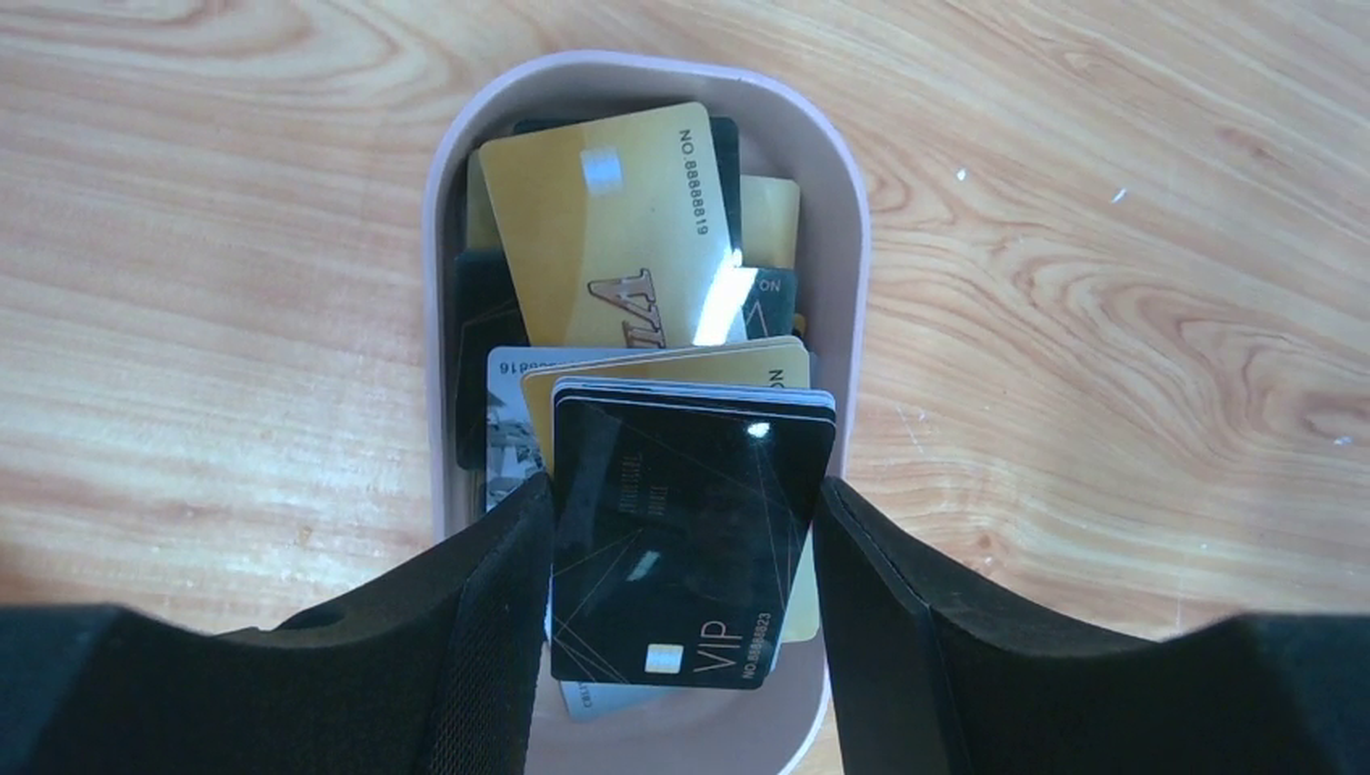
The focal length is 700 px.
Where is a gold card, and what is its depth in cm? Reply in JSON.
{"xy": [606, 194], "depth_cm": 16.3}
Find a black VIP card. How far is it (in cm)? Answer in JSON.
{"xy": [692, 469], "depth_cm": 13.5}
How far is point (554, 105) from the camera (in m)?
0.159
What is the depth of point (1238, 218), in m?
0.255
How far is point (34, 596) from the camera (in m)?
0.171
